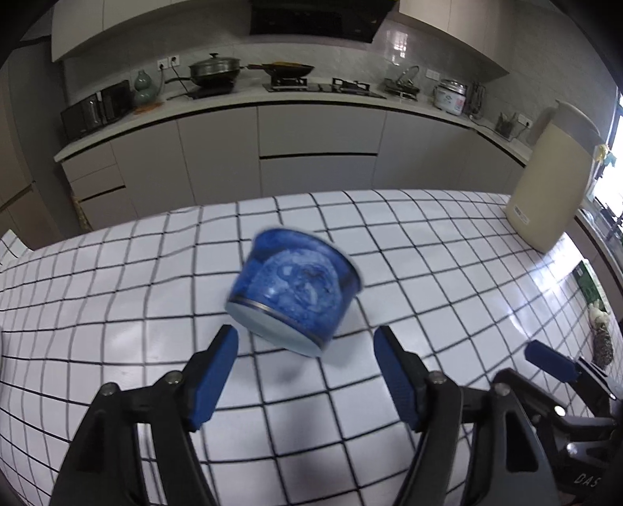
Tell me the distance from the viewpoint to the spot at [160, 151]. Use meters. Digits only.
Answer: 1.053
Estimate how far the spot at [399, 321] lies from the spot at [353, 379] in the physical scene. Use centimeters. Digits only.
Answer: 6.5
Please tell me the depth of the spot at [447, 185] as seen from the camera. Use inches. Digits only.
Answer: 72.4
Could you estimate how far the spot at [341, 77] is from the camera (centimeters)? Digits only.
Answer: 150.9
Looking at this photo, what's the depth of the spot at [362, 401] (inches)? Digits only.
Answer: 5.6
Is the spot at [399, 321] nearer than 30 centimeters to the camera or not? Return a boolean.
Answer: True
